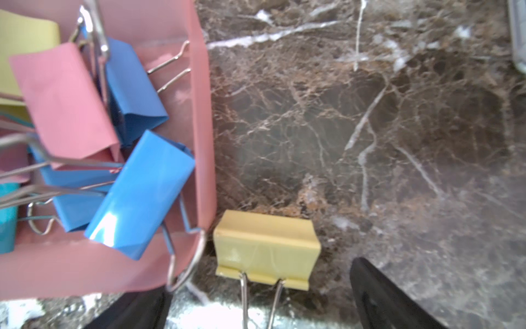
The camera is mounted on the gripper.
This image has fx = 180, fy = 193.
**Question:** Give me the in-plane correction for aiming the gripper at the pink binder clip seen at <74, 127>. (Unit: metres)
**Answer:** 0.081 m to the left, 0.066 m up.

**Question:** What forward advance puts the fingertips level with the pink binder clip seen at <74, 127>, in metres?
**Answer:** 0.014 m.

